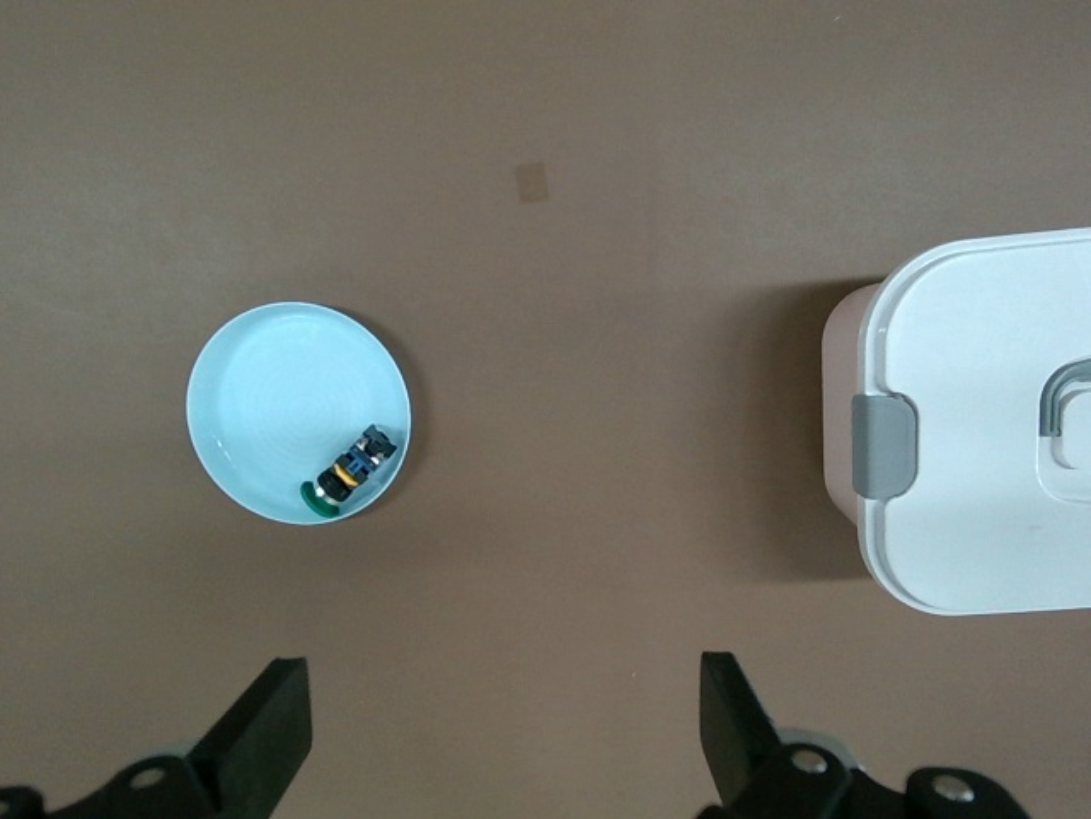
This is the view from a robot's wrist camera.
**Question:** Is the light blue plate at (290,379)'s width under 13 centimetres? (yes/no)
**Answer:** No

**Question:** Can you tell how far the light blue plate at (290,379) is from the camera? Report lengths in centimeters. Roughly is fine. Write numbers in words.
**Answer:** Fifty-five centimetres

